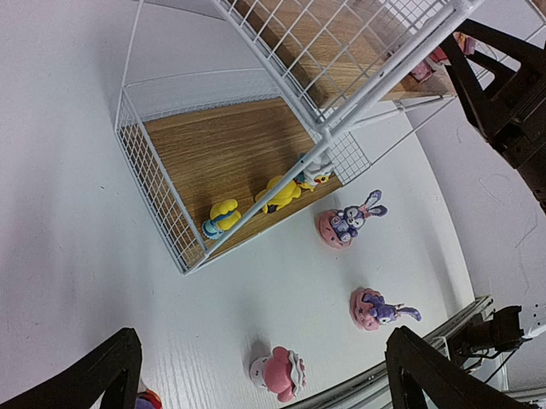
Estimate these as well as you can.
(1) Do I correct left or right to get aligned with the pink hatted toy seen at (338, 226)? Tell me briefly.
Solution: Right, I think.
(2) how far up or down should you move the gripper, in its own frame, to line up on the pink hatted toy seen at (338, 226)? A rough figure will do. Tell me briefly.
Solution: Shift 5 inches down.
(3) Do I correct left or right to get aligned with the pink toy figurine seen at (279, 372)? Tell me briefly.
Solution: Right, I think.
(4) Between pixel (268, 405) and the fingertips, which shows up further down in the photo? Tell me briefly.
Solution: In the photo, pixel (268, 405) appears further down.
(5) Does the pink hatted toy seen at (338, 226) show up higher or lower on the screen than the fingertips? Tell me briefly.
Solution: In the camera image, the pink hatted toy seen at (338, 226) appears higher than the fingertips.
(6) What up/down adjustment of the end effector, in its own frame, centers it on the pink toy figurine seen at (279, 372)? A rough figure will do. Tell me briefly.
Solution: Target offset 7 inches down.
